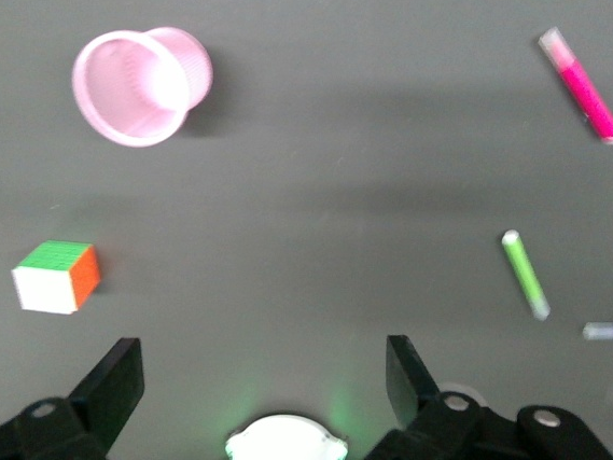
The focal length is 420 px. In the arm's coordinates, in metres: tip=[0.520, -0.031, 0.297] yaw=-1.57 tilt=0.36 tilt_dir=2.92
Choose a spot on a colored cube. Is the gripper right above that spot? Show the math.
Colored cube: at (56, 275)
Spot straight below the gripper: (304, 140)
Gap right in the picture ≈ -0.283 m
Gap up in the picture ≈ -0.143 m
Picture right, in the arm's axes = (cos(yaw), sin(yaw)) = (cos(-1.57), sin(-1.57)) = (0.001, -1.000)
Picture up, in the arm's axes = (-sin(yaw), cos(yaw)) = (1.000, 0.001)
Move = gap right × picture right + gap up × picture up = -0.283 × (0.001, -1.000) + (-0.143) × (1.000, 0.001) = (-0.143, 0.283) m
New position = tip + move = (0.520, -0.031) + (-0.143, 0.283) = (0.377, 0.252) m
Length of the move = √((-0.143)² + 0.283²) = 0.317 m
Lined up (within 0.02 m)? 0.317 ≥ 0.02, so no
